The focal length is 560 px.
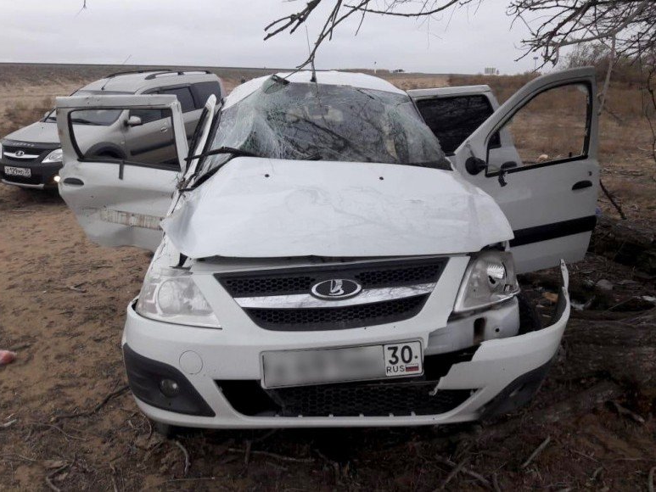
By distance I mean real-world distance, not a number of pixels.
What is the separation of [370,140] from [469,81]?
3505 cm

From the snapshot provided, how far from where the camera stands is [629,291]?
174 inches

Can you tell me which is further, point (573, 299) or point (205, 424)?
point (573, 299)

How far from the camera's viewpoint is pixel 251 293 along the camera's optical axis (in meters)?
2.15

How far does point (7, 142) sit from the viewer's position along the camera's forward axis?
341 inches

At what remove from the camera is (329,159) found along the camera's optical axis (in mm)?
3104

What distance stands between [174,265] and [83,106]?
2.07 meters

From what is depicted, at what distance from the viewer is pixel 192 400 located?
2.14 metres

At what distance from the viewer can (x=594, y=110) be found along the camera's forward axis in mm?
3726

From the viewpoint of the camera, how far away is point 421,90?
437 cm

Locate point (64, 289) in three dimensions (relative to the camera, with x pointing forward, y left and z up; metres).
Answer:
(4.78, 2.26, -0.37)

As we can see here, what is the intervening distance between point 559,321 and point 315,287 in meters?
1.03

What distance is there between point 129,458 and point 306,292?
1.23m

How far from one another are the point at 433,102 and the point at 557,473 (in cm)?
301

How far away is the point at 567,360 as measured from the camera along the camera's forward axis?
9.61ft

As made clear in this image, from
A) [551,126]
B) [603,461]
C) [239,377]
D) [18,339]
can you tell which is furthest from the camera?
[551,126]

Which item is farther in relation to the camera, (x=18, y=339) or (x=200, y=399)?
(x=18, y=339)

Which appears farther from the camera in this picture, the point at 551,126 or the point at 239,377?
the point at 551,126

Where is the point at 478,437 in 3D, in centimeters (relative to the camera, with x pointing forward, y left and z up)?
(257, -69, -87)

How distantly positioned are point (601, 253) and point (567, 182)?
66.9 inches

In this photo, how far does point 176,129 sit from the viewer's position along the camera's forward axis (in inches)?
147

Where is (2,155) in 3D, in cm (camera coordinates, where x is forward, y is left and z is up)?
(863, 502, 140)

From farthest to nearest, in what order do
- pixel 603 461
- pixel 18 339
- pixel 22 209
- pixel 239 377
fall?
1. pixel 22 209
2. pixel 18 339
3. pixel 603 461
4. pixel 239 377
